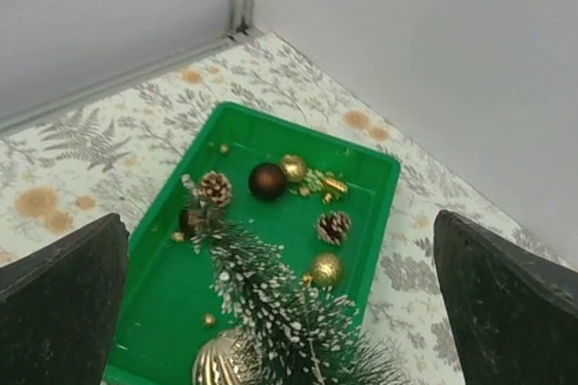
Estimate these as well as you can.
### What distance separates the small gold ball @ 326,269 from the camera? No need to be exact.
About 59 centimeters from the camera.

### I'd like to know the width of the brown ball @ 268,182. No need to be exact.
The brown ball @ 268,182: about 5 centimeters.

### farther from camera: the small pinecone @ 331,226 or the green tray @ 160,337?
The small pinecone sits farther back.

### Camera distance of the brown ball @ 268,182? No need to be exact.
It's roughly 65 centimeters from the lens.

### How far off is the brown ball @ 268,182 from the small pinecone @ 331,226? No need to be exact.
Just about 9 centimeters.

